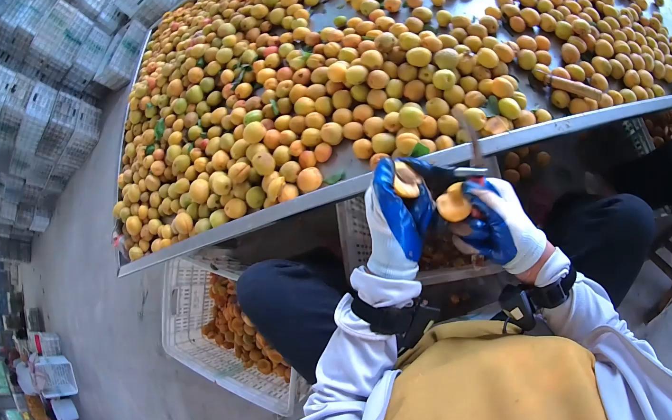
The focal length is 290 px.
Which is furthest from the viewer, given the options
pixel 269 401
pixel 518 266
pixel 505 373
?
pixel 269 401

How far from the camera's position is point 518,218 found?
27.8 cm

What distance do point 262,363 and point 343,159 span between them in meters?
0.691

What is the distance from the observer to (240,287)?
44.6 cm

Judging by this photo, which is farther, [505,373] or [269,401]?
[269,401]

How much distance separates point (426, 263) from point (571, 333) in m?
0.502

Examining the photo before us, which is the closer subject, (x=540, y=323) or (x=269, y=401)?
(x=540, y=323)

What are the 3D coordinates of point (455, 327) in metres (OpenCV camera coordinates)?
(0.182, 0.186, 0.404)

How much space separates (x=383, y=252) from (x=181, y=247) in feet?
1.528

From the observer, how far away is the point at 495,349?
0.878ft

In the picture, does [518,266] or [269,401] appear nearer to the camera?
[518,266]

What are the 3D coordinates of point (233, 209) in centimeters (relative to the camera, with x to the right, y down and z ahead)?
(-20.2, -0.2, 55.0)

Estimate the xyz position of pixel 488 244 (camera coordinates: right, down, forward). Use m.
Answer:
(0.181, 0.041, 0.313)

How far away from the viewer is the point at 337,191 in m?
0.465

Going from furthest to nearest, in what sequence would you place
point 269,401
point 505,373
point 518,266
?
point 269,401, point 518,266, point 505,373

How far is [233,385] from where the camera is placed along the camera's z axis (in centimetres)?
69.6

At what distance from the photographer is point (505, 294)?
30.6 cm

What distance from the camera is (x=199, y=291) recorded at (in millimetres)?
959

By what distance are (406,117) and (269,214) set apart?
0.285 metres

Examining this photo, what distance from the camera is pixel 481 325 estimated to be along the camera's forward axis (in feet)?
1.304

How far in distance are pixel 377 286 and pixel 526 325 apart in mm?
210

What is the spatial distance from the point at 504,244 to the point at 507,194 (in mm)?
58

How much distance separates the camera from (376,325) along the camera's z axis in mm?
325
